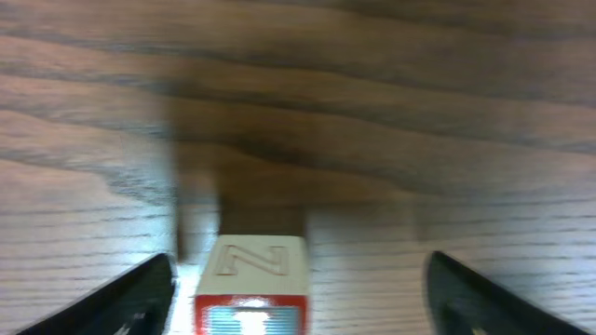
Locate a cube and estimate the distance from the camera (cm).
column 252, row 285, 7.7 centimetres
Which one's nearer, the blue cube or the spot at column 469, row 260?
Not found
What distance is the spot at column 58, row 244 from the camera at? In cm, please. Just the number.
10.1
